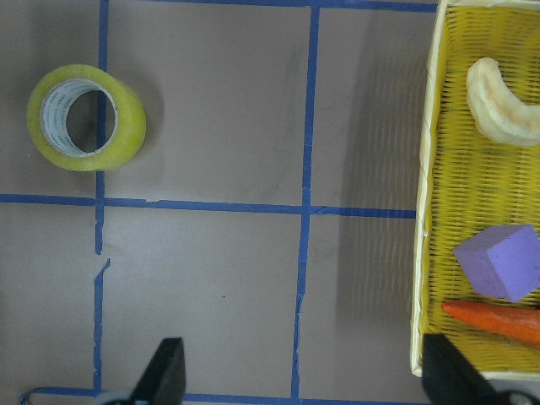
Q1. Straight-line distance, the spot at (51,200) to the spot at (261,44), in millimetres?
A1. 305 mm.

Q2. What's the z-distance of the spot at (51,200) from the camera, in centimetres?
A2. 46 cm.

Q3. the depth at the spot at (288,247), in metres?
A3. 0.46 m.

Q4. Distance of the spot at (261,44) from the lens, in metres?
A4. 0.44 m.

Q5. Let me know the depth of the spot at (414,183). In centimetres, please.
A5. 46 cm.

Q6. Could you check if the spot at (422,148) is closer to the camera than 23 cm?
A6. No.

